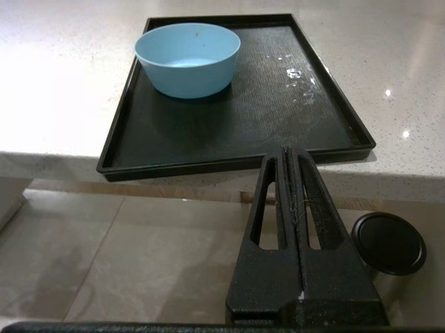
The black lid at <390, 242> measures 8.2 inches across.
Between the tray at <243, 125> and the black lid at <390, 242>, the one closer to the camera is the tray.
